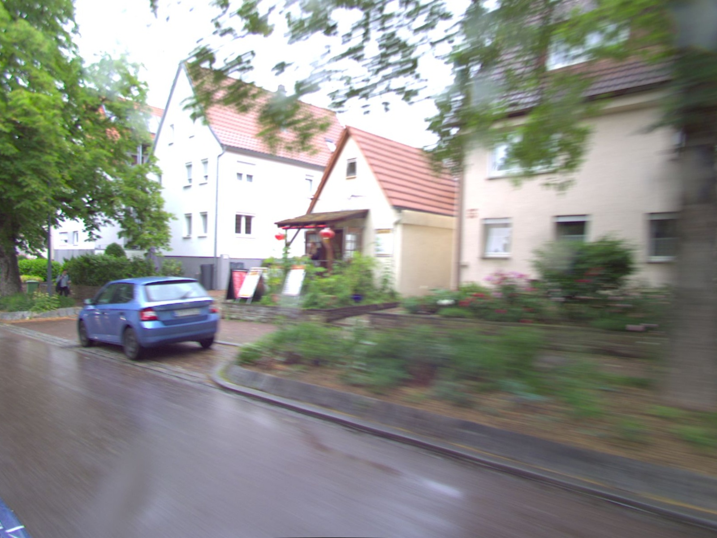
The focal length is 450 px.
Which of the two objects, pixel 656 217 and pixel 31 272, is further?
pixel 31 272

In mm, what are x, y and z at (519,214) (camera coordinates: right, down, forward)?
(4249, -1405, 12140)

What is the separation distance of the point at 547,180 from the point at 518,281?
303 centimetres

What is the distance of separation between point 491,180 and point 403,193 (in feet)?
10.2

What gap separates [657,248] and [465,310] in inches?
176

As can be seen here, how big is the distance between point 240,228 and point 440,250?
14.6 m

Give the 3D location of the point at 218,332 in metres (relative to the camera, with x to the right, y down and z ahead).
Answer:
(-2.73, 1.19, 8.54)

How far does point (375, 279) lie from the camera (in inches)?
575

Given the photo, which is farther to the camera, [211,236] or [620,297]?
[211,236]

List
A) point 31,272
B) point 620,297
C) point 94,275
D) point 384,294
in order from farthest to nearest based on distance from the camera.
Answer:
point 31,272 → point 94,275 → point 384,294 → point 620,297

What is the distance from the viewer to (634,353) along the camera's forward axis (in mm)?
6906

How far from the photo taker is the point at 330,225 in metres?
13.6

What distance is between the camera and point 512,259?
1225 cm

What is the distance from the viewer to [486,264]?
12677 mm

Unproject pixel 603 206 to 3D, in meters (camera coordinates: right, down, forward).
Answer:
(5.78, -1.45, 10.93)

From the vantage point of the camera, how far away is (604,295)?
26.6ft

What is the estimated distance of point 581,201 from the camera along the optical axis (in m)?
11.2

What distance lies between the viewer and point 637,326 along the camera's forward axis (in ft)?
23.2

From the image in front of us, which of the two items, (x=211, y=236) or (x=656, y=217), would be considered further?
(x=211, y=236)

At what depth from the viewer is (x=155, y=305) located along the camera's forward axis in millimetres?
7710

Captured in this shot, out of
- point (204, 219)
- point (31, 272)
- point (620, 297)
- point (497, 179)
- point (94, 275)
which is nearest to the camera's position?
point (620, 297)

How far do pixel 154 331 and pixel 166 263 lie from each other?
17.9 m

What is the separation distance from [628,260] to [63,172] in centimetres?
1835
